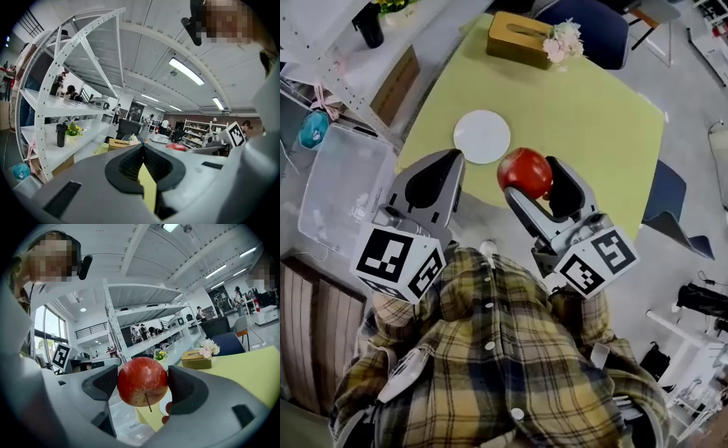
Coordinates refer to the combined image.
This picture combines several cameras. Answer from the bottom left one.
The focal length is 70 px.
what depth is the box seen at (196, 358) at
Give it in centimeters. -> 34.8
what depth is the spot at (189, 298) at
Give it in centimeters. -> 403.0
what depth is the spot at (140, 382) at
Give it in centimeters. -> 6.8
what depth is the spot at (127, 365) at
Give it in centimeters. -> 8.6
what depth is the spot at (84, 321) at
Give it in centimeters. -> 540.8
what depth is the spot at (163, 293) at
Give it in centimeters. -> 134.4
